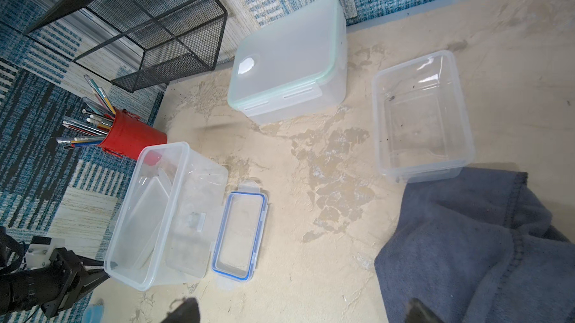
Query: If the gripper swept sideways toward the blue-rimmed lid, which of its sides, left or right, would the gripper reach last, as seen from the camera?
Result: Left
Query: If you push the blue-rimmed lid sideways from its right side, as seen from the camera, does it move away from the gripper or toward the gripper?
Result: Away from the gripper
